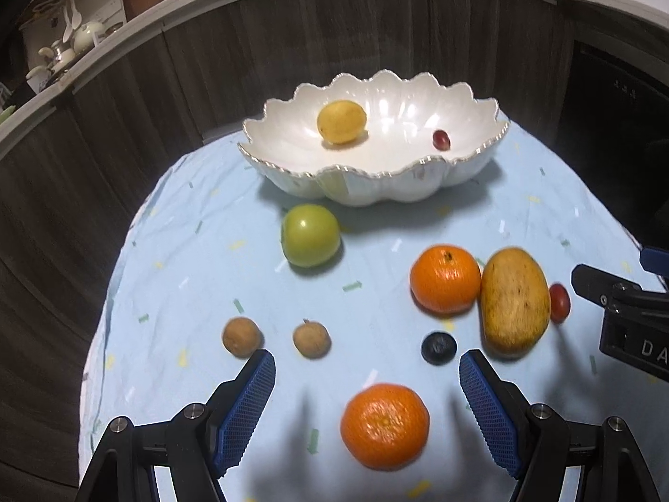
Depth-wise, the blueberry or the red grape: which comes first? Use a full sentence.
In the comparison between the blueberry and the red grape, the closer to the camera is the blueberry.
What's the camera's distance to the lemon? Use a full sentence.
The distance from the camera to the lemon comes out to 29.6 centimeters.
Of the two, the green fruit and the mango, which is closest to the camera? Use a full sentence.
Of the mango and the green fruit, the one nearer the lens is the mango.
